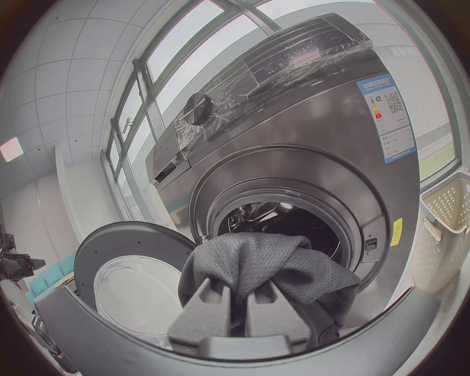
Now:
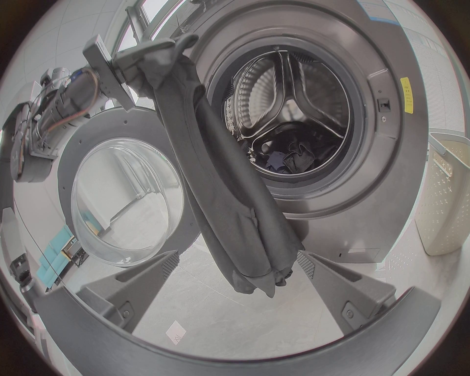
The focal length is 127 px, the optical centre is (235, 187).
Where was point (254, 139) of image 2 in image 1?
[255, 224]
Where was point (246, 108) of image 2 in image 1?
hidden
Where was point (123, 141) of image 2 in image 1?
[137, 260]
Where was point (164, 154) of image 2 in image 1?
[178, 269]
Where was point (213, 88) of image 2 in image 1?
[220, 222]
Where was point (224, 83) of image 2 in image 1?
[229, 214]
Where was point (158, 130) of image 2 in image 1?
[170, 250]
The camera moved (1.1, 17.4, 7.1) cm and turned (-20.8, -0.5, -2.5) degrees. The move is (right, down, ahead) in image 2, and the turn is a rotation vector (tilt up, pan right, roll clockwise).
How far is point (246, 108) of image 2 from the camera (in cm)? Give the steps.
Match in image 1: hidden, so can't triangulate
Estimated depth ≈ 48.9 cm
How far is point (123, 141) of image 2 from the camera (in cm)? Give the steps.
Match in image 1: (137, 260)
Lens distortion: too large to triangulate
Estimated depth ≈ 21.9 cm
